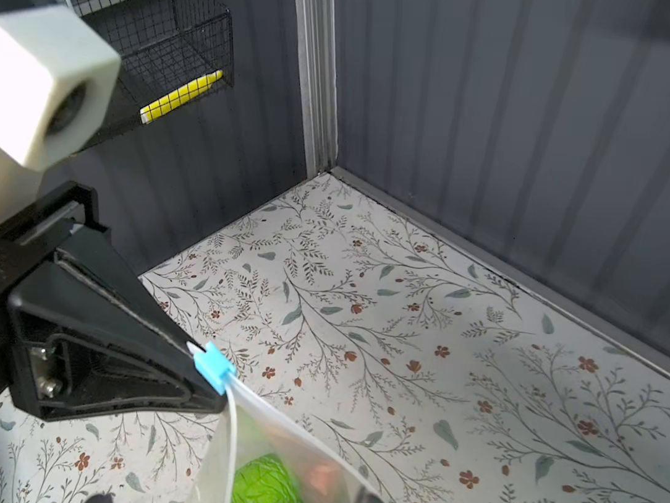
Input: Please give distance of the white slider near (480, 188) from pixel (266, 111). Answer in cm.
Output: not in the image
Input: Find a blue slider. Give the pixel, then the depth in cm.
Output: (212, 365), 13.8 cm
Input: Need depth of pixel (531, 452) from the camera. Answer in cm.
Output: 46.5
Input: How far back from pixel (100, 333) is pixel (653, 236) along the optical axis? Answer in cm.
Output: 40.3
